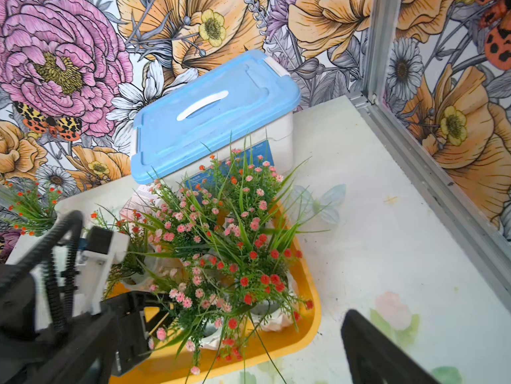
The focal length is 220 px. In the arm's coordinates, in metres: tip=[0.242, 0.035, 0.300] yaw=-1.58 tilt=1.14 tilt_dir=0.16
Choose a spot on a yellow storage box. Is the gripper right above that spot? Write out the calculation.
Yellow storage box: at (309, 328)
Going straight down, the gripper lands at: (299, 360)
Offset right in the image ≈ 0.023 m
Offset up in the image ≈ 0.027 m
Image right, in the arm's axes = (cos(yaw), sin(yaw)) = (cos(-1.58), sin(-1.58)) = (-0.009, -1.000)
Image up, in the arm's axes = (-sin(yaw), cos(yaw)) = (1.000, -0.009)
Move = offset right * image right + offset up * image up = 0.023 * (-0.009, -1.000) + 0.027 * (1.000, -0.009) = (0.027, -0.023) m
New position = tip + move = (0.242, 0.035) + (0.027, -0.023) = (0.269, 0.012) m
Distance to move = sqrt(0.027^2 + (-0.023)^2) = 0.035 m
Lined up (within 0.02 m)? 0.035 >= 0.02, so no
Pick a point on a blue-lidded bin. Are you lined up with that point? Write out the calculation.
Blue-lidded bin: at (211, 112)
Going straight down, the gripper lands at: (299, 360)
Offset right in the image ≈ -0.074 m
Offset up in the image ≈ 0.329 m
Image right, in the arm's axes = (cos(yaw), sin(yaw)) = (cos(-1.58), sin(-1.58)) = (-0.009, -1.000)
Image up, in the arm's axes = (-sin(yaw), cos(yaw)) = (1.000, -0.009)
Move = offset right * image right + offset up * image up = -0.074 * (-0.009, -1.000) + 0.329 * (1.000, -0.009) = (0.330, 0.071) m
New position = tip + move = (0.242, 0.035) + (0.330, 0.071) = (0.572, 0.106) m
Distance to move = sqrt(0.330^2 + 0.071^2) = 0.338 m
Lined up (within 0.02 m)? 0.338 >= 0.02, so no
